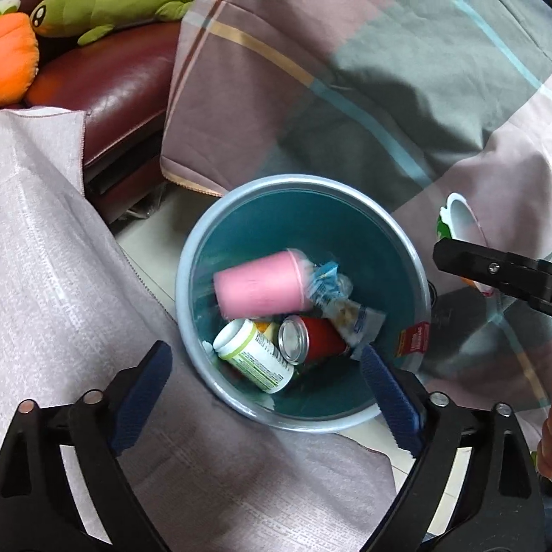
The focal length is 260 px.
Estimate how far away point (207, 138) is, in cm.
28.2
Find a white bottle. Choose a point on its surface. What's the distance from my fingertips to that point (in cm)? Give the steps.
Where the fingertips would meet: at (264, 344), depth ≈ 13.1 cm
White bottle: at (253, 355), depth ≈ 26.3 cm
Forward = object depth - fingertip depth = 26.3 - 13.1 = 13.2 cm
Right of the fingertips ≈ -1.2 cm
Down from the fingertips ≈ 4.7 cm
Straight-line distance = √(forward² + right² + down²) = √(13.2² + (-1.2)² + 4.7²) = 14.1 cm
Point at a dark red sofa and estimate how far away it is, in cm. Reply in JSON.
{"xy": [115, 85], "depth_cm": 31.0}
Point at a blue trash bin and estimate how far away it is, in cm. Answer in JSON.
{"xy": [408, 259], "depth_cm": 23.5}
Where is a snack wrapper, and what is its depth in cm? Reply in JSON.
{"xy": [340, 306], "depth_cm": 26.2}
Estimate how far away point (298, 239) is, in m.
0.311
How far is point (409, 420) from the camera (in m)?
0.063
